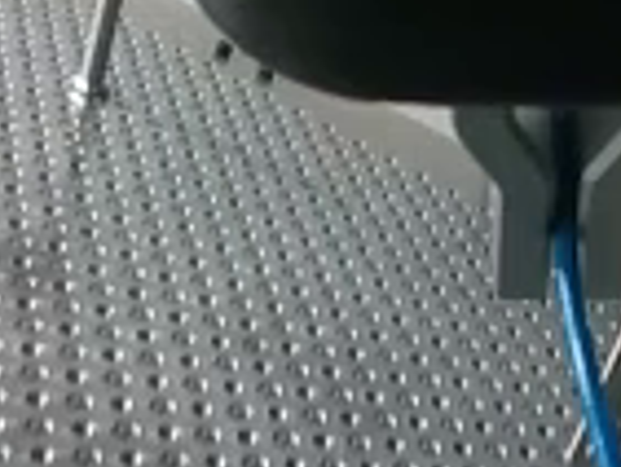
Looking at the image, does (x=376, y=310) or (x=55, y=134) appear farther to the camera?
(x=55, y=134)

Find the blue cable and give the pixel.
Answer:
(609, 460)

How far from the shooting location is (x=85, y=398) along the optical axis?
18.54 inches

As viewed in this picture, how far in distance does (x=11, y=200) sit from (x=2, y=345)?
10.3cm

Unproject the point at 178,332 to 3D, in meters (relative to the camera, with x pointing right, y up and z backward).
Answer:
(-0.050, -0.038, -0.520)

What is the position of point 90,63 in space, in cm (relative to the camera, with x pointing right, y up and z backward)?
(-10.8, 8.4, -67.6)

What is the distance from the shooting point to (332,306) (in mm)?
570

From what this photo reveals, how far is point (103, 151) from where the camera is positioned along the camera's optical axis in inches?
24.85

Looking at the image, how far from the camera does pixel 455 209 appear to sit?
2.252 ft

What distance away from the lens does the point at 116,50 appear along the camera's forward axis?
0.74 metres

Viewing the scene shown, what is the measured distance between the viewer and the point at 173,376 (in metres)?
0.49

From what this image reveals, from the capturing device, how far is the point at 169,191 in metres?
0.62

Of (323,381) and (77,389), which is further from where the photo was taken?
(323,381)

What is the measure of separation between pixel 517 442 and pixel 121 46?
346mm

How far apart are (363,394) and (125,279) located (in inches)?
4.20

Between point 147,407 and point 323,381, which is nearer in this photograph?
point 147,407

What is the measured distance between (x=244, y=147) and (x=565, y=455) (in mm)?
248

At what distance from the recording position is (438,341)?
1.865 ft
